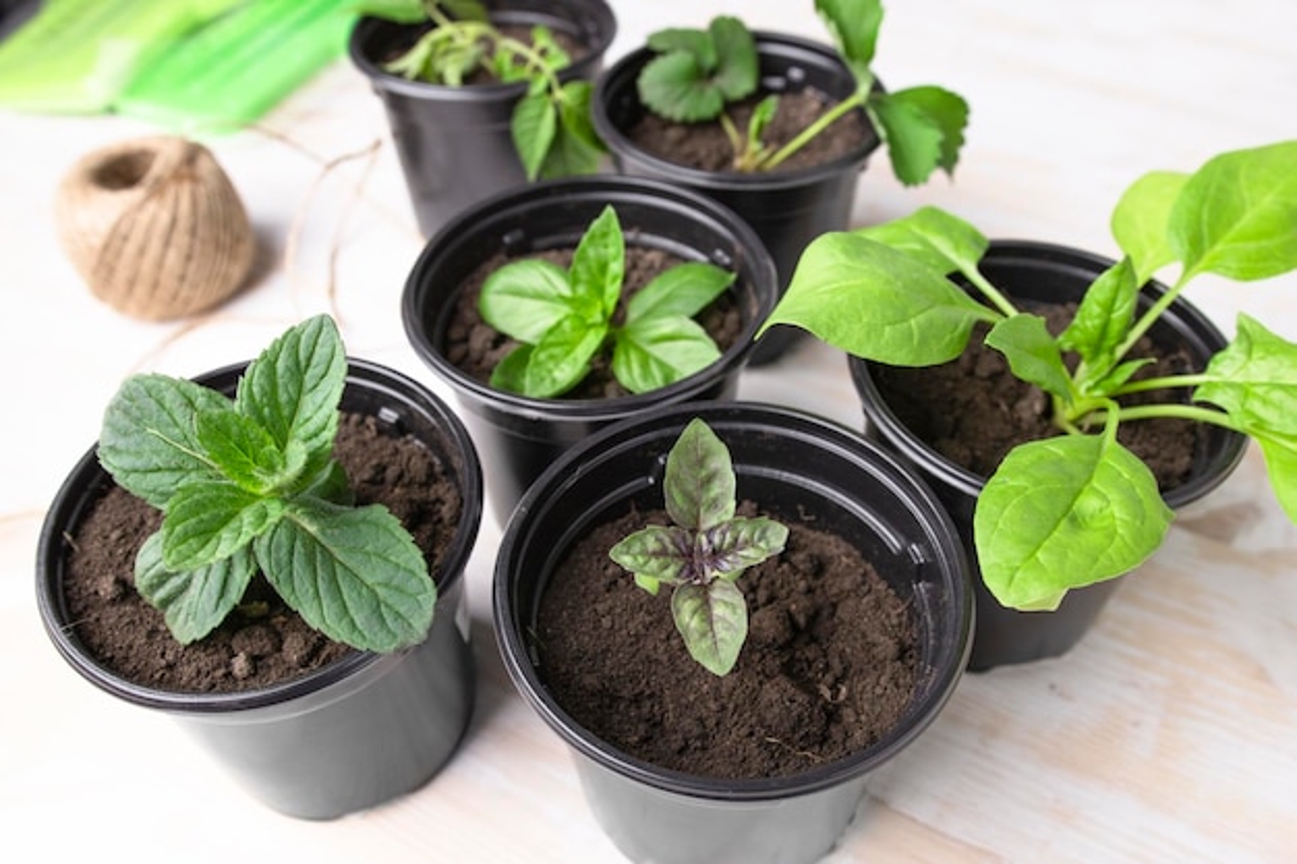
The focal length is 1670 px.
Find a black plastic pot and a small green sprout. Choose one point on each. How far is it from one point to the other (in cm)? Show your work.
Black plastic pot: pixel (340, 701), depth ~ 43.0 cm
Small green sprout: pixel (262, 498), depth ~ 41.8 cm
Gap in the image plane ~ 5.5 cm
Depth gap = 43.0 - 41.8 = 1.2 cm
Straight-line distance = sqrt(gap in the image plane**2 + depth gap**2) = sqrt(5.5**2 + 1.2**2) = 5.6 cm
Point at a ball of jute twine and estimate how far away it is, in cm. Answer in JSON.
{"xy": [154, 226], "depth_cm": 57.9}
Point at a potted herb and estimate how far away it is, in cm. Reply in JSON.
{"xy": [278, 570], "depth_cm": 41.3}
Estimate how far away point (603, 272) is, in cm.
50.4
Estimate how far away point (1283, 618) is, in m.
0.52
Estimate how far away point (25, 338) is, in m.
0.61
